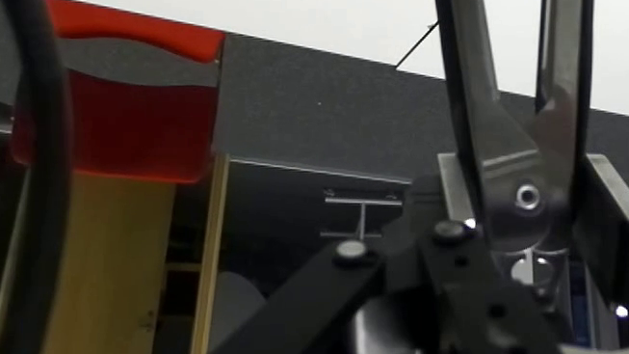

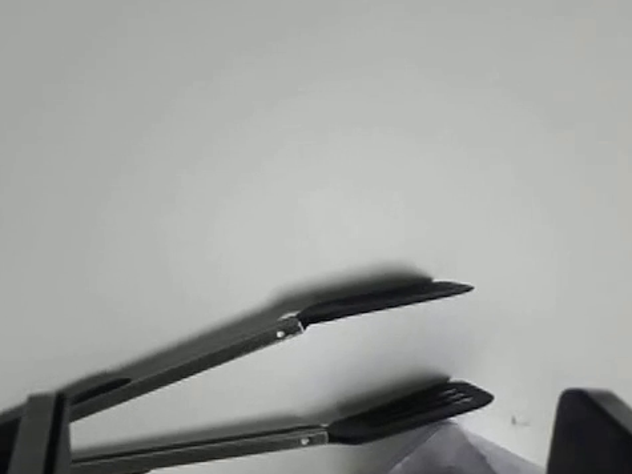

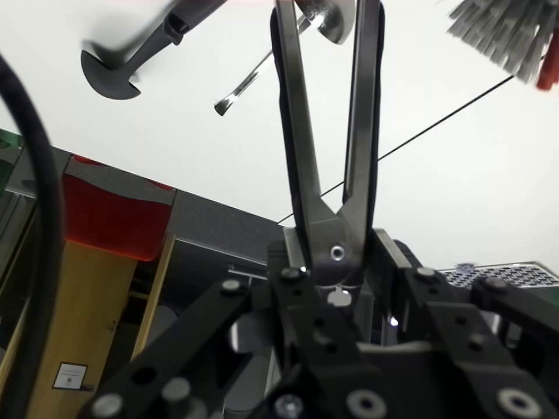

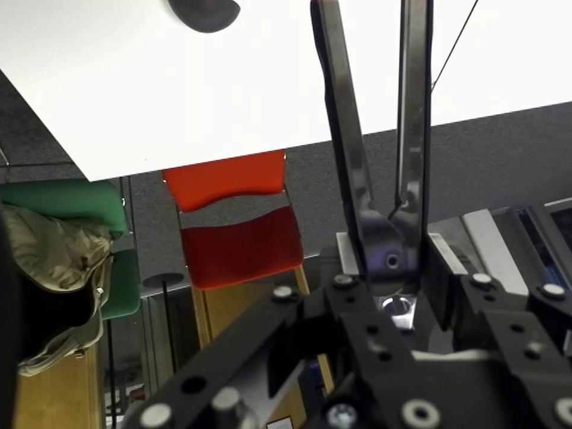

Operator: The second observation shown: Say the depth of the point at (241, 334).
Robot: roughly 0.49 meters
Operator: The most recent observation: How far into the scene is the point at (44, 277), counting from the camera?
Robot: roughly 1.35 meters
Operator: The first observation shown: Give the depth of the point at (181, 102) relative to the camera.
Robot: roughly 1.87 meters
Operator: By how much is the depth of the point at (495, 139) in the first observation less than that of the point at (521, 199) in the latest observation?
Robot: 3.96 meters
